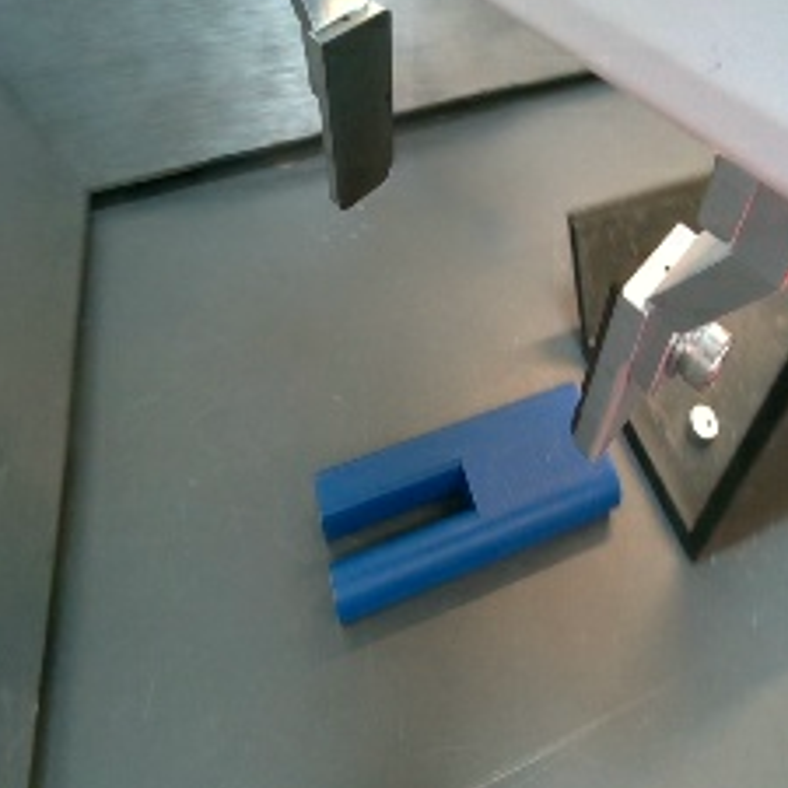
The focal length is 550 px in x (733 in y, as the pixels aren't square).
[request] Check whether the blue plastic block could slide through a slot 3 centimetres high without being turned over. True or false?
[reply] True
